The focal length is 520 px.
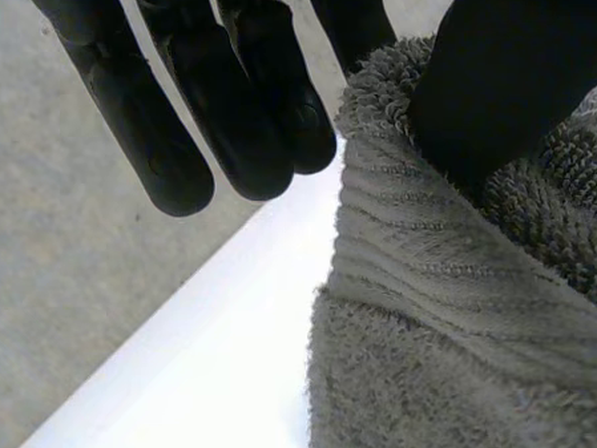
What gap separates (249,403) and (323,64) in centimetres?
48.4

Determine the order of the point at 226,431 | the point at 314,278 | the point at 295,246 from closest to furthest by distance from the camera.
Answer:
the point at 226,431, the point at 314,278, the point at 295,246

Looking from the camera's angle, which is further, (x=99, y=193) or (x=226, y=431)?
(x=99, y=193)

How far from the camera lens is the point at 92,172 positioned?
24.03 inches

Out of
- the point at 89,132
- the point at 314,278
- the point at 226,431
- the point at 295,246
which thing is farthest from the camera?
the point at 89,132

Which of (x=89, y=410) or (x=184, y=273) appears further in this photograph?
(x=184, y=273)

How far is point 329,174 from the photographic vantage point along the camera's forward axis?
599 millimetres

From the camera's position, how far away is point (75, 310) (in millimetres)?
625

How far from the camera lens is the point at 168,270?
658 mm

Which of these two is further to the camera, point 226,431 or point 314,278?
point 314,278

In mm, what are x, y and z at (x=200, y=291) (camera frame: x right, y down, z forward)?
(-110, 76, 596)

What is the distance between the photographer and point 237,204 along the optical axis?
678mm

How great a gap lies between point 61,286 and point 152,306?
4.17 inches

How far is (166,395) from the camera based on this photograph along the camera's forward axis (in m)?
0.448

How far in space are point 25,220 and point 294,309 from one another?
0.360m

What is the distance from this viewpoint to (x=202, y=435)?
0.363 meters

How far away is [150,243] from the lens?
64.6 cm

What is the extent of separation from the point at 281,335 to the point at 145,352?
0.774 ft

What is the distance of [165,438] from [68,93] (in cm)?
39.7

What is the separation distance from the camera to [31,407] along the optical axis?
622mm

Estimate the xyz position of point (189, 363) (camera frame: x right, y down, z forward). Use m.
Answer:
(-0.095, 0.122, 0.465)

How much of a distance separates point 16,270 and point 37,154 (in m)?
0.132

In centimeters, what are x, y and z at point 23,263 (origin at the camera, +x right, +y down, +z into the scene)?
(-31.0, 4.5, 59.8)
